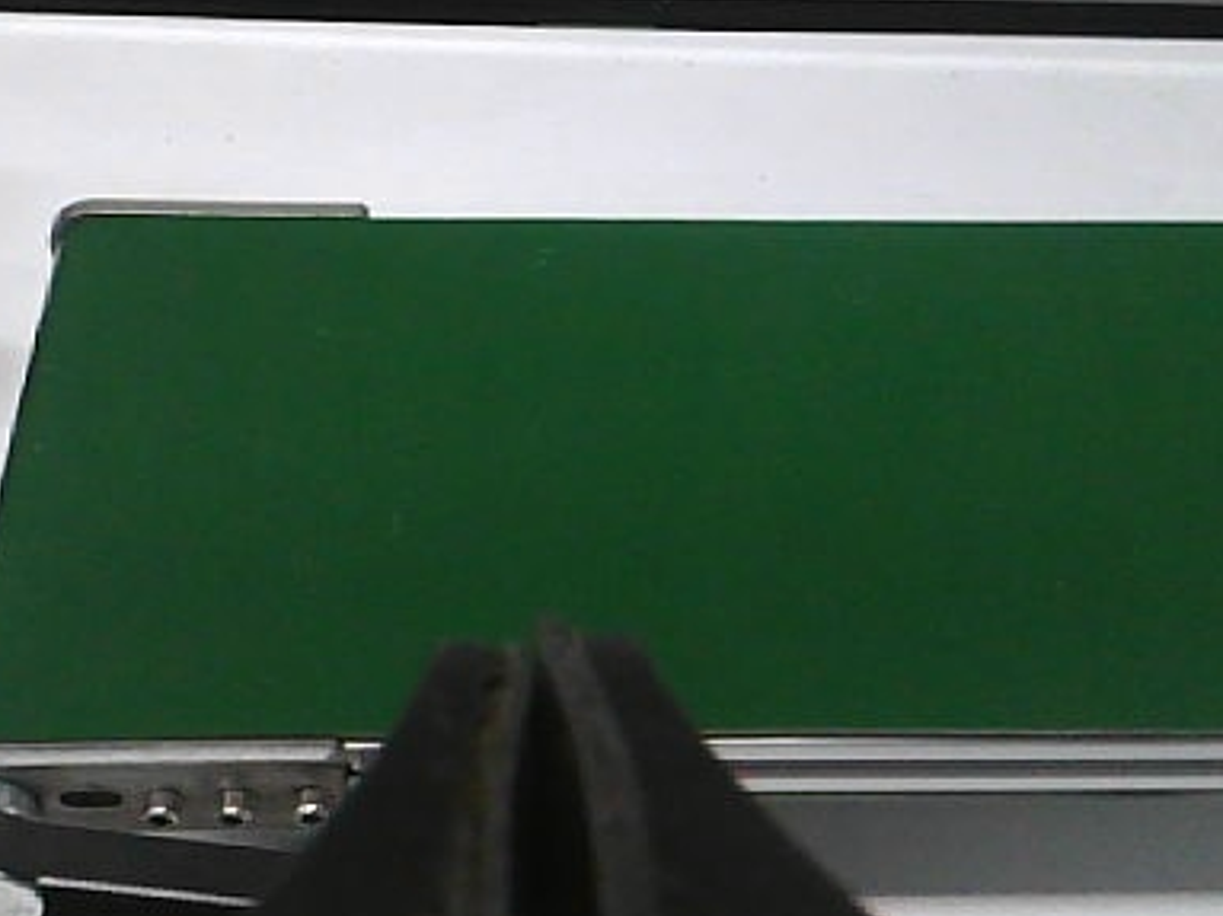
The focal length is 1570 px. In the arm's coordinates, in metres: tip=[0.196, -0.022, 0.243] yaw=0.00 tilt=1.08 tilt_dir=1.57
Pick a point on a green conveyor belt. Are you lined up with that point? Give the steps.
Green conveyor belt: pixel (892, 477)
Spot straight below the gripper: below the picture
Gap right in the picture ≈ 0.091 m
Gap up in the picture ≈ 0.169 m
Picture right, in the arm's axes = (cos(yaw), sin(yaw)) = (cos(0.00), sin(0.00)) = (1.000, 0.000)
Picture up, in the arm's axes = (-sin(yaw), cos(yaw)) = (0.000, 1.000)
Move = gap right × picture right + gap up × picture up = 0.091 × (1.000, 0.000) + 0.169 × (0.000, 1.000) = (0.091, 0.169) m
Target = tip + move = (0.196, -0.022) + (0.091, 0.169) = (0.287, 0.147) m
Length of the move = √(0.091² + 0.169²) = 0.192 m
Lined up (within 0.02 m)? 0.192 ≥ 0.02, so no
